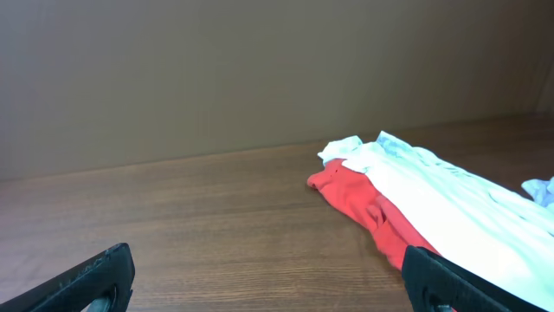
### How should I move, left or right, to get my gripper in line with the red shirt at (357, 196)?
Right

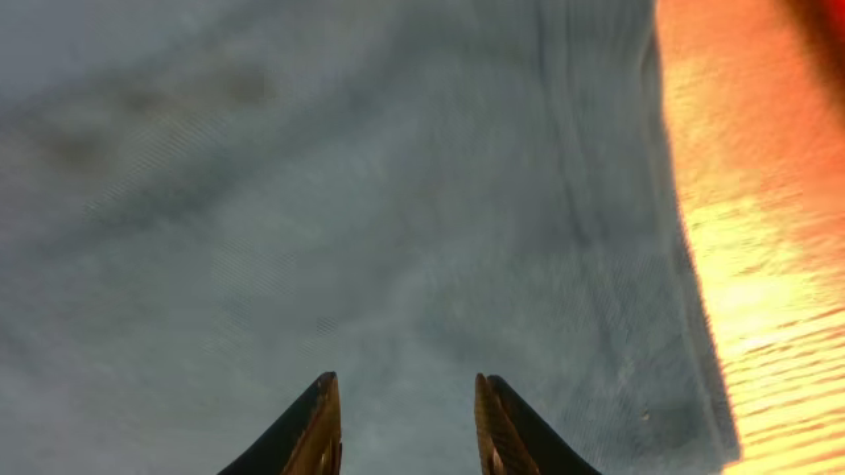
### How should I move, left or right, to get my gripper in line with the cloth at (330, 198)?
Left

